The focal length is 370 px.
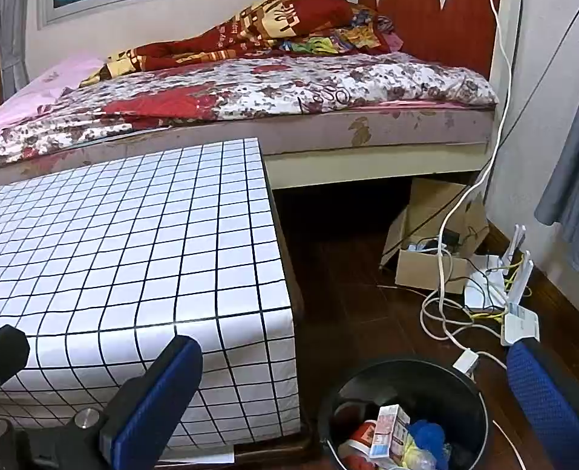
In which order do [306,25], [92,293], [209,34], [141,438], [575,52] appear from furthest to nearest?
[209,34] > [306,25] > [575,52] > [92,293] > [141,438]

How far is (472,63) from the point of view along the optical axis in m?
0.989

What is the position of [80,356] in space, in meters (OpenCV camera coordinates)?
(-0.234, 0.130, 0.347)

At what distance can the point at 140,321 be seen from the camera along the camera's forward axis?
36.7 cm

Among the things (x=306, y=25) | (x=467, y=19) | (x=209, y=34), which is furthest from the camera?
(x=209, y=34)

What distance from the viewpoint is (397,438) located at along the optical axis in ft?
1.755

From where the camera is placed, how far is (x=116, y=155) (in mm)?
829

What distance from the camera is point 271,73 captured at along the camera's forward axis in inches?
43.11

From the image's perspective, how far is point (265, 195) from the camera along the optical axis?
57.1 cm

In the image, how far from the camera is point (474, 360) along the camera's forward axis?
27.36 inches

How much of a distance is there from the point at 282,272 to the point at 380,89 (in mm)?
678

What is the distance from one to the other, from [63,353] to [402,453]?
52.5cm

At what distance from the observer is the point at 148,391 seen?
3.33 inches

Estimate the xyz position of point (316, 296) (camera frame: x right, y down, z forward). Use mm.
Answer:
(71, 168, 1008)

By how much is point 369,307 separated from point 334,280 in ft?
0.477

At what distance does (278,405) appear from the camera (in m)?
0.457

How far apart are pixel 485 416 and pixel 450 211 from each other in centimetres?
81.4

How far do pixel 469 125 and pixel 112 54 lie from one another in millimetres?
2053

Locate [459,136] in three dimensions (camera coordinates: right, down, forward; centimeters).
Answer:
(48.3, -28.8, 96.6)

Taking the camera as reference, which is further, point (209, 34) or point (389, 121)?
point (209, 34)

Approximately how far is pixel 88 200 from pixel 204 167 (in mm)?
235

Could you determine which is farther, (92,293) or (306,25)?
(306,25)

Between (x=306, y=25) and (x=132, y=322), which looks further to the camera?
(x=306, y=25)
